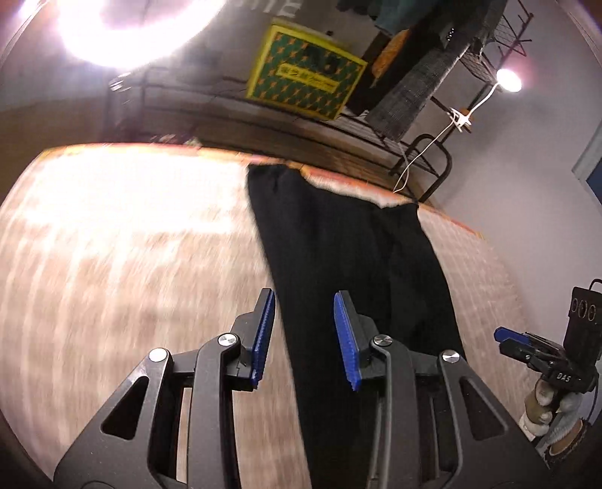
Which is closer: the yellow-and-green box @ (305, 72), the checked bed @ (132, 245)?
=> the checked bed
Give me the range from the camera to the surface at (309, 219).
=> about 24.5 cm
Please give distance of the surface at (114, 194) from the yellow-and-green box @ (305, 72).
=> about 69.4 cm
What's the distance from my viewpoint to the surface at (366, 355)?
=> about 7.4 cm
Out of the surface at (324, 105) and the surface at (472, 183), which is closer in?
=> the surface at (324, 105)
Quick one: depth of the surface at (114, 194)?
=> about 18.4 cm
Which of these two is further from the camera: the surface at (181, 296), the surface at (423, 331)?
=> the surface at (423, 331)
